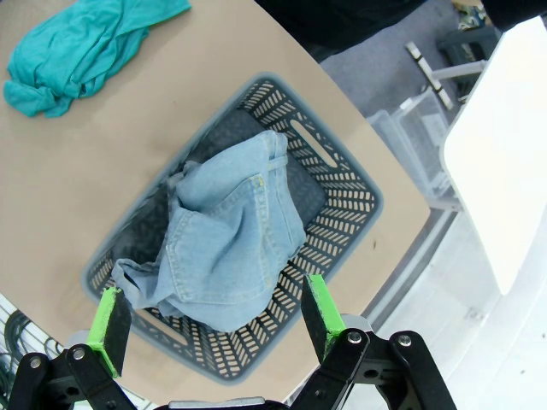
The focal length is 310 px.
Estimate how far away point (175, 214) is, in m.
0.313
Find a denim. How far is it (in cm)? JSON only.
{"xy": [236, 230], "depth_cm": 30.8}
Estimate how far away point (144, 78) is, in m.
0.370
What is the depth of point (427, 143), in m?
1.616
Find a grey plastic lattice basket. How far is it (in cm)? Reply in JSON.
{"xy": [338, 213], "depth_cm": 42.7}
